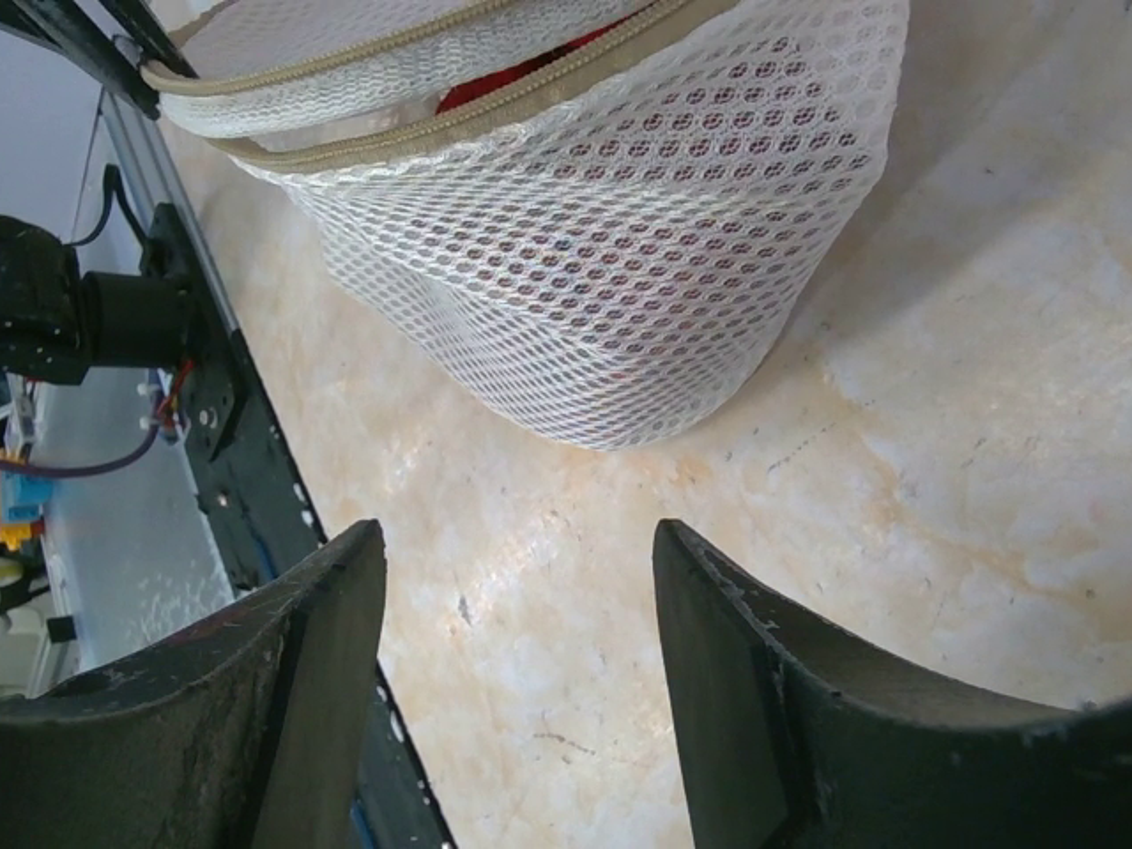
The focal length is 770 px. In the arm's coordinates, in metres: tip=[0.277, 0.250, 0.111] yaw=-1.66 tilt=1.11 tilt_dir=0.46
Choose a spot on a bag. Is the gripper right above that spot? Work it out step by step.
Bag: pixel (623, 248)
Where the gripper would land: (772, 502)
Gap right in the image ~ 0.016 m (as if seen from straight overhead; perspective puts the point's pixel left of the landing spot)
Gap up in the image ~ 0.055 m
Image right, in the arm's axes = (cos(yaw), sin(yaw)) = (cos(-1.66), sin(-1.66)) = (-0.089, -0.996)
Image up, in the arm's axes = (-sin(yaw), cos(yaw)) = (0.996, -0.089)
Move = gap right * image right + gap up * image up = 0.016 * (-0.089, -0.996) + 0.055 * (0.996, -0.089) = (0.053, -0.021) m
New position = tip + move = (0.277, 0.250) + (0.053, -0.021) = (0.330, 0.229) m
Distance to move = sqrt(0.053**2 + (-0.021)**2) = 0.057 m
Lined up (within 0.02 m)? 0.057 >= 0.02, so no
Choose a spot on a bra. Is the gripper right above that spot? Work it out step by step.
Bra: pixel (474, 91)
Where the gripper would land: (772, 502)
Gap right in the image ~ 0.013 m (as if seen from straight overhead; perspective puts the point's pixel left of the landing spot)
Gap up in the image ~ 0.074 m
Image right, in the arm's axes = (cos(yaw), sin(yaw)) = (cos(-1.66), sin(-1.66)) = (-0.089, -0.996)
Image up, in the arm's axes = (-sin(yaw), cos(yaw)) = (0.996, -0.089)
Move = gap right * image right + gap up * image up = 0.013 * (-0.089, -0.996) + 0.074 * (0.996, -0.089) = (0.073, -0.020) m
New position = tip + move = (0.277, 0.250) + (0.073, -0.020) = (0.350, 0.230) m
Distance to move = sqrt(0.073**2 + (-0.020)**2) = 0.076 m
Lined up (within 0.02 m)? 0.076 >= 0.02, so no
